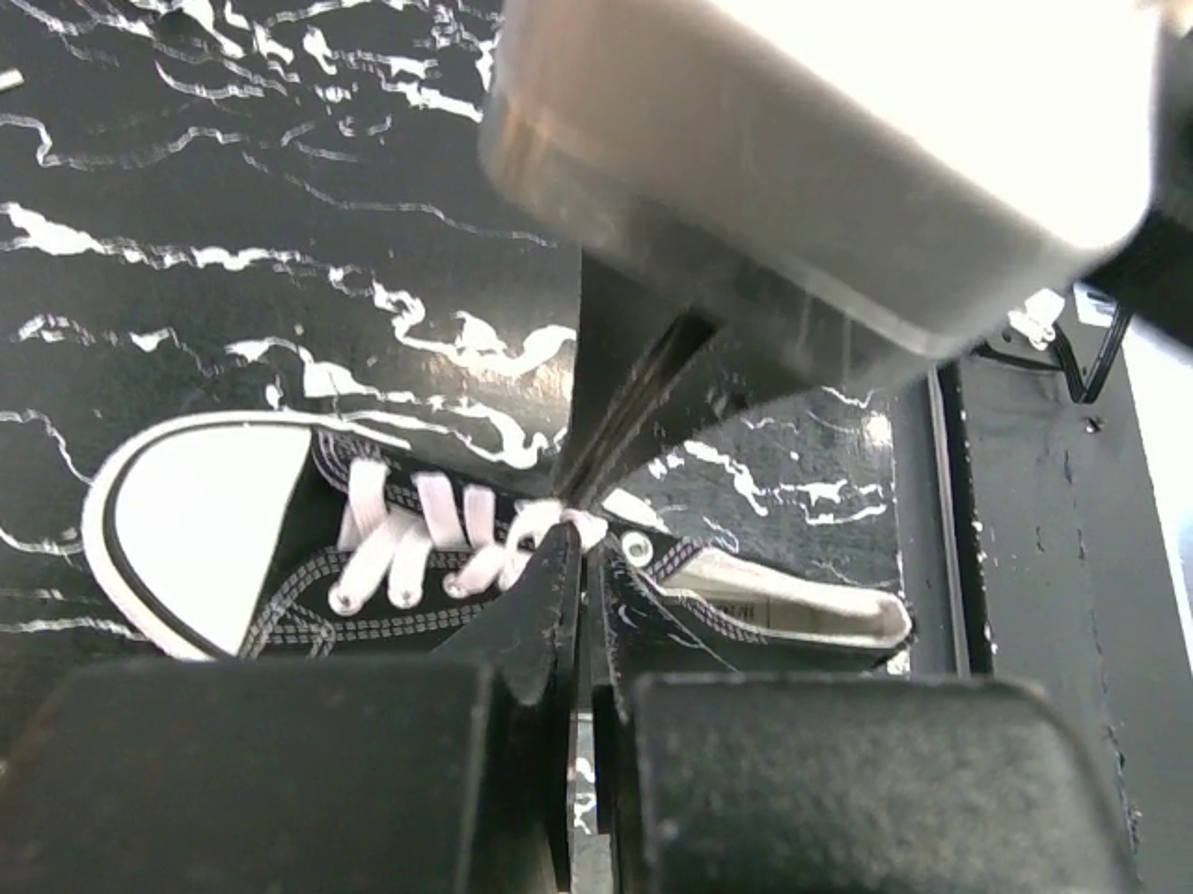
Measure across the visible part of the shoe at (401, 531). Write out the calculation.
Real size ~ 14.8 cm
Edge pixels: (82, 538), (604, 528)
Size in the image = sqrt((604 - 82)**2 + (538 - 528)**2) = 522 px
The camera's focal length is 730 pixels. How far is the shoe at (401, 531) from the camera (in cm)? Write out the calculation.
Depth = focal length * real size / size in the image = 730 * 14.8 / 522 = 20.7 cm
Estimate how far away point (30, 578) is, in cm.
22.7
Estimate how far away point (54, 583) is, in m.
0.228
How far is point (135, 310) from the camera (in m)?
0.261
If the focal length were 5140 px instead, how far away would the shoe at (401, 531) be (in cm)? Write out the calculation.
Depth = focal length * real size / size in the image = 5140 * 14.8 / 522 = 145.7 cm
